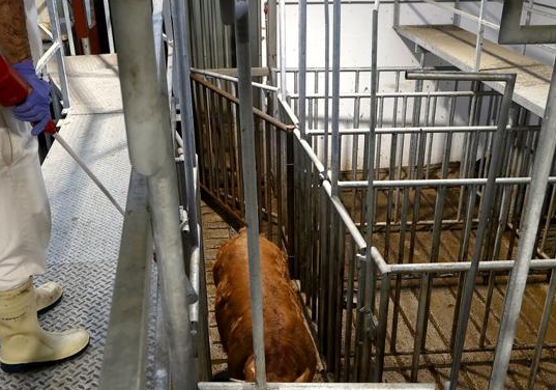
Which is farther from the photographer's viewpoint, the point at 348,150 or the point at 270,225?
the point at 348,150

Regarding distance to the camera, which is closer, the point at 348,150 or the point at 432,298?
the point at 432,298

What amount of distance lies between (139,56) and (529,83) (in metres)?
6.39

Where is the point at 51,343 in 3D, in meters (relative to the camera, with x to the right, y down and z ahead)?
(-0.86, 0.57, 2.21)

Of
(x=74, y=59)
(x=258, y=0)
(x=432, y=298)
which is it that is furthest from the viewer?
(x=258, y=0)

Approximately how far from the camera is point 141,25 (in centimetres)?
105

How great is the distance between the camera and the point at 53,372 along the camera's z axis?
2.18 meters

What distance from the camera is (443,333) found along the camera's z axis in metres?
4.82

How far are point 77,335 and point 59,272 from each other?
2.29 feet

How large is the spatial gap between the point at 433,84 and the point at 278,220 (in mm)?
5223

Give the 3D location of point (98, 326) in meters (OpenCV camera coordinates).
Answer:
(-0.74, 0.55, 2.43)

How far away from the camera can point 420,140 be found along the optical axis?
5.69m

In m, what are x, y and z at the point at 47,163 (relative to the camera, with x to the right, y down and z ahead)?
(-1.65, -0.22, 4.24)

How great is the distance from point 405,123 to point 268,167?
3.42 meters

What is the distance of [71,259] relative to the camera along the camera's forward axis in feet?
9.79

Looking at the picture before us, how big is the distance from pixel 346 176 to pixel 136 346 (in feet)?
30.8

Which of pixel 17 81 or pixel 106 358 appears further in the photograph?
pixel 17 81

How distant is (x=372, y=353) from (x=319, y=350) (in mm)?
821

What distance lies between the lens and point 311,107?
8.65 meters

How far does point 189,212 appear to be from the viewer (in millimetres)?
3151

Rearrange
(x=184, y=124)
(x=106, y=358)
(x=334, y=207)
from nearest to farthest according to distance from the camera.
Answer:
(x=106, y=358) → (x=184, y=124) → (x=334, y=207)

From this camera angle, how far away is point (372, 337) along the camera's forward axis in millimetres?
3657

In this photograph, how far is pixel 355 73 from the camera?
29.8 ft
